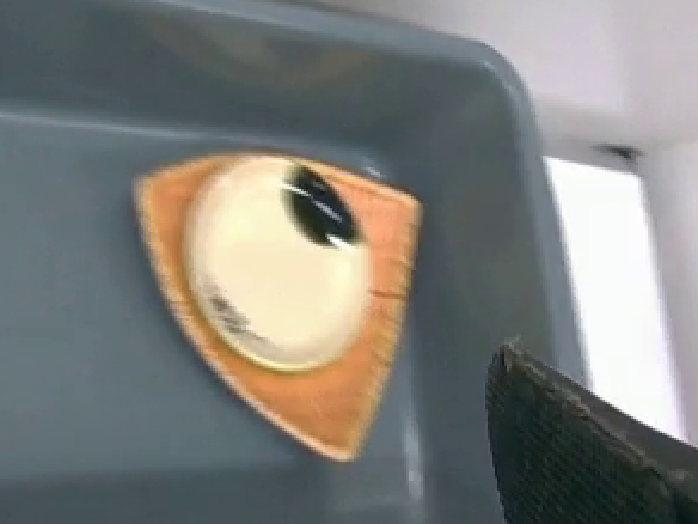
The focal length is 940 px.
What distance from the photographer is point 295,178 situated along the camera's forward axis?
2.266 ft

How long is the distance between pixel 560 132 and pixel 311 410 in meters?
0.445

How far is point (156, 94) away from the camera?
62.7 centimetres

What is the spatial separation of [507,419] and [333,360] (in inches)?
21.14

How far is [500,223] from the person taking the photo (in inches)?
26.85

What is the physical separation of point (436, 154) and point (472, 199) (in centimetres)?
4.9

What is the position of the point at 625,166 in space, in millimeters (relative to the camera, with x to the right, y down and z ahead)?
(281, -99, 1000)

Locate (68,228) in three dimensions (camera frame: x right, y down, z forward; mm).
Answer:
(-187, -22, 610)

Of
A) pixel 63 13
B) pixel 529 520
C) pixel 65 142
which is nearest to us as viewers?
pixel 529 520

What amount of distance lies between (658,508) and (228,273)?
1.856 feet

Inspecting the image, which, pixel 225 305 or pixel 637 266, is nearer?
pixel 225 305

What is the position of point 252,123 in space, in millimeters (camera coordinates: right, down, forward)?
(-73, -103, 693)

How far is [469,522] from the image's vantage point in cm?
68.8

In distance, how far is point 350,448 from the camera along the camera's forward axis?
0.619 meters

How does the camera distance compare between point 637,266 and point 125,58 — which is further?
point 637,266

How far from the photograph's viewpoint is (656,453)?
10.1 cm

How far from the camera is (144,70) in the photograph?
0.595 meters

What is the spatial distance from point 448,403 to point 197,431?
7.63 inches

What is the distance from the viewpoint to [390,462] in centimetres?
71.5

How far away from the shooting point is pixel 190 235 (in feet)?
2.052

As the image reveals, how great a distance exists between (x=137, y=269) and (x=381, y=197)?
0.654 ft

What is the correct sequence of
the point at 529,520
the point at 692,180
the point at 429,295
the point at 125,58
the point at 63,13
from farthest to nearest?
the point at 692,180 > the point at 429,295 > the point at 125,58 > the point at 63,13 > the point at 529,520

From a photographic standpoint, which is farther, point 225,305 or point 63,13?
point 225,305
